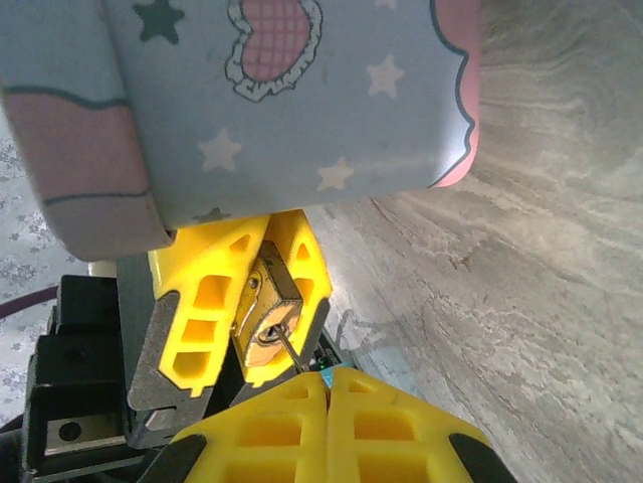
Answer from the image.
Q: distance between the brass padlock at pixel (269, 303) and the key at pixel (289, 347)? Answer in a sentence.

The estimated distance from the key at pixel (289, 347) to the brass padlock at pixel (269, 303) is 0.9 inches.

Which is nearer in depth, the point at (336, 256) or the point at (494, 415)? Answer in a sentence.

Comparing the point at (336, 256) and the point at (494, 415), the smaller distance from the camera belongs to the point at (494, 415).

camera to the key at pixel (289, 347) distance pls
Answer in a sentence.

The estimated depth of the key at pixel (289, 347) from the camera is 4.8 inches.

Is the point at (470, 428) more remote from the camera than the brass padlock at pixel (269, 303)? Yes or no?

No

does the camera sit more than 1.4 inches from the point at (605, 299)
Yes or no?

Yes

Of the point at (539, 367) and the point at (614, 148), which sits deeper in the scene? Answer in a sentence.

For the point at (539, 367) versus the point at (614, 148), the deeper object is the point at (539, 367).

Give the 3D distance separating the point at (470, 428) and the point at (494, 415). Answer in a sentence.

A string stretched from the point at (470, 428) to the point at (494, 415) would measure 2.9 inches.

